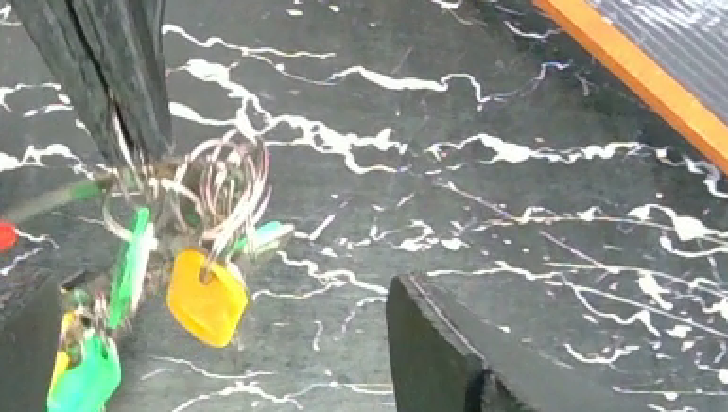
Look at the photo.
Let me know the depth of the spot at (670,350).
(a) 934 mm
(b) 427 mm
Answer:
b
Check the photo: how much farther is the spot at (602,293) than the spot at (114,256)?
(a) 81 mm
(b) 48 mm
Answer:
a
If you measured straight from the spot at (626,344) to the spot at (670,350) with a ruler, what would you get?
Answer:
24 mm
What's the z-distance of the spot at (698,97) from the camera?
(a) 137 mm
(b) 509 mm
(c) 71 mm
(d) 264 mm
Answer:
b
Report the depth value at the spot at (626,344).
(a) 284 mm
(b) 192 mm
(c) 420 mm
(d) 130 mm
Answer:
c
